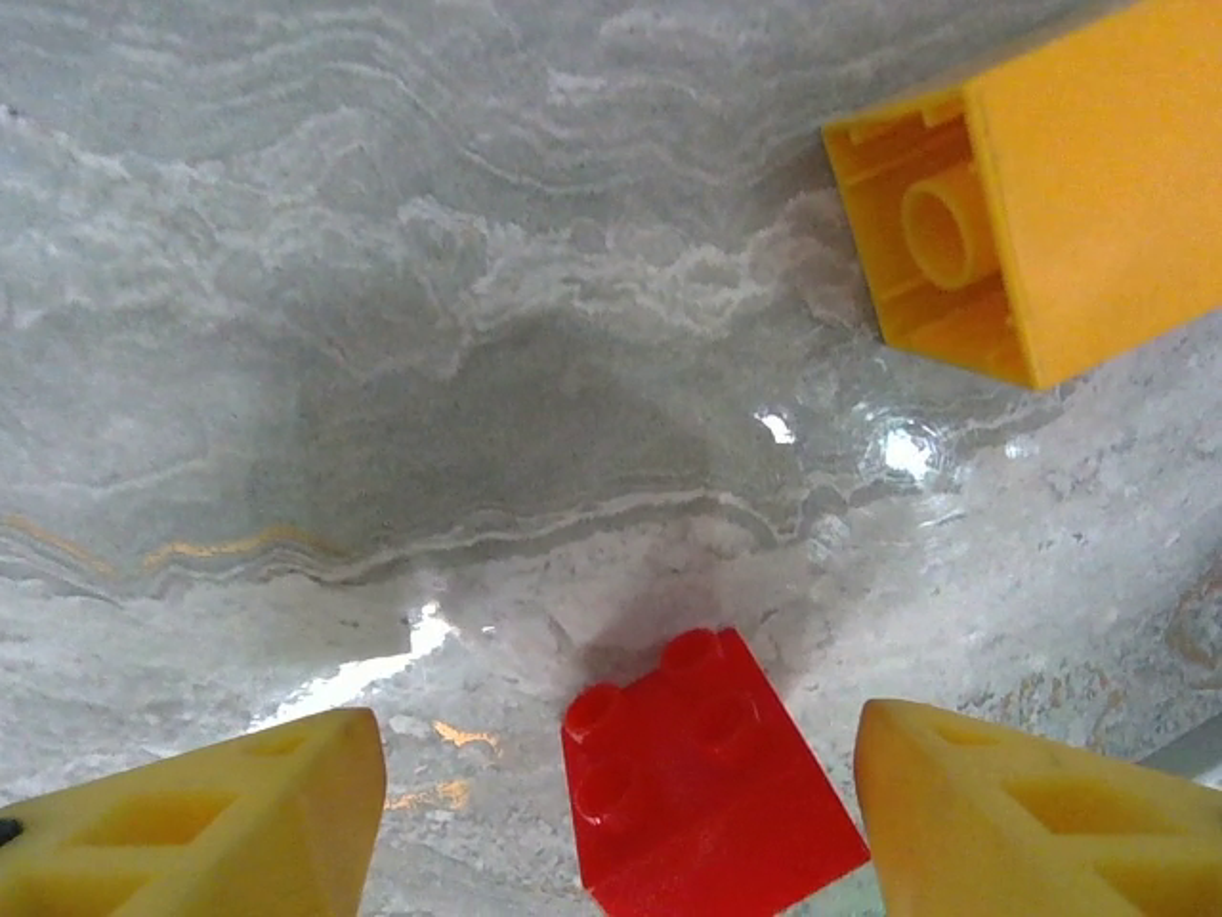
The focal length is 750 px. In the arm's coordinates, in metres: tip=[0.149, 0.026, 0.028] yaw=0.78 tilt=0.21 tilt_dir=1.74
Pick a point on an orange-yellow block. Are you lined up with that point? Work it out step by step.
Orange-yellow block: at (1070, 191)
Where the gripper would land: (603, 656)
Error right in the picture ≈ 0.042 m
Error up in the picture ≈ 0.064 m
Picture right, in the arm's axes = (cos(yaw), sin(yaw)) = (cos(0.78), sin(0.78)) = (0.711, 0.703)
Picture up, in the arm's axes = (-sin(yaw), cos(yaw)) = (-0.703, 0.711)
Move = error right × picture right + error up × picture up = 0.042 × (0.711, 0.703) + 0.064 × (-0.703, 0.711) = (-0.015, 0.075) m
Goal = tip + move = (0.149, 0.026) + (-0.015, 0.075) = (0.134, 0.101) m
Length of the move = √((-0.015)² + 0.075²) = 0.076 m
Lined up (within 0.02 m)? 0.076 ≥ 0.02, so no
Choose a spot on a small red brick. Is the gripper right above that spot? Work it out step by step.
Small red brick: at (703, 780)
Where the gripper would land: (603, 656)
Error right in the picture ≈ 0.009 m
Error up in the picture ≈ -0.003 m
Picture right, in the arm's axes = (cos(yaw), sin(yaw)) = (cos(0.78), sin(0.78)) = (0.711, 0.703)
Picture up, in the arm's axes = (-sin(yaw), cos(yaw)) = (-0.703, 0.711)
Move = error right × picture right + error up × picture up = 0.009 × (0.711, 0.703) + (-0.003) × (-0.703, 0.711) = (0.009, 0.004) m
Goal = tip + move = (0.149, 0.026) + (0.009, 0.004) = (0.158, 0.030) m
Length of the move = √(0.009² + 0.004²) = 0.010 m
Lined up (within 0.02 m)? 0.010 < 0.02, so yes
